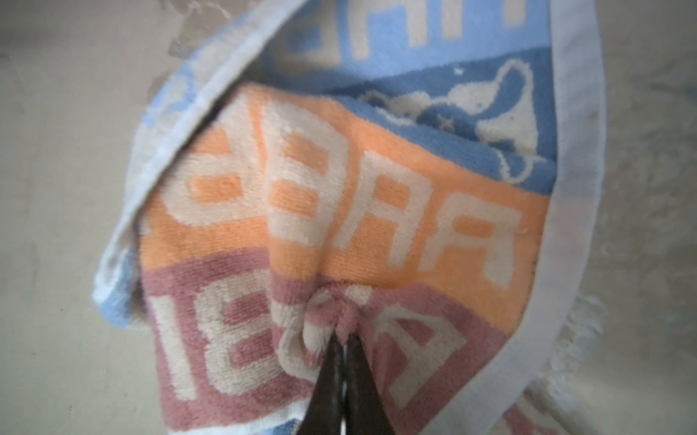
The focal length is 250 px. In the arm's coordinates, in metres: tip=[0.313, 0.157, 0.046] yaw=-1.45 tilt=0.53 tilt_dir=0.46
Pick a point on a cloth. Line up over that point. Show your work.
Cloth: pixel (378, 200)
Where the gripper would land: (353, 321)
Offset right in the image ≈ 0.014 m
Offset up in the image ≈ 0.056 m
Image right, in the arm's axes = (cos(yaw), sin(yaw)) = (cos(-1.45), sin(-1.45)) = (0.121, -0.993)
Image up, in the arm's axes = (-sin(yaw), cos(yaw)) = (0.993, 0.121)
Move = offset right × image right + offset up × image up = 0.014 × (0.121, -0.993) + 0.056 × (0.993, 0.121) = (0.057, -0.007) m
Target = tip + move = (0.313, 0.157) + (0.057, -0.007) = (0.370, 0.150) m
Distance to move = √(0.057² + (-0.007)²) = 0.057 m
Already lined up (within 0.02 m)? 0.057 ≥ 0.02, so no
